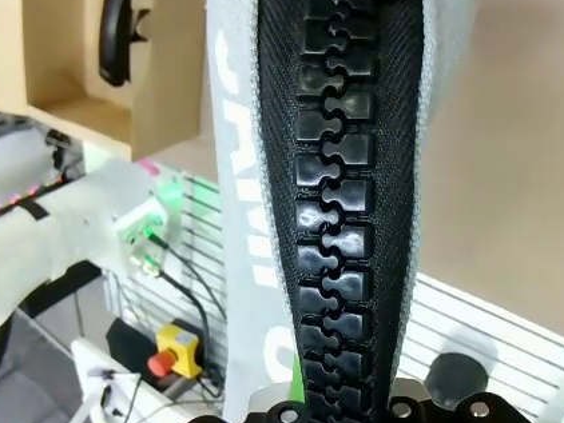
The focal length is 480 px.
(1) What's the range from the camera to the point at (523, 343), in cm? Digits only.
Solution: 50.8
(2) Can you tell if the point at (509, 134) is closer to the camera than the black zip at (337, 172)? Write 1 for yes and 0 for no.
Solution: 0
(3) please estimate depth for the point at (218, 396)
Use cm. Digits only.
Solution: 86.4
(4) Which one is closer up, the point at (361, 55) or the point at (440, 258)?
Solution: point at (361, 55)
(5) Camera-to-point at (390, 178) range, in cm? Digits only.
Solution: 8.0
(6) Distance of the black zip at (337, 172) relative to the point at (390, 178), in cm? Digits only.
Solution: 0.9
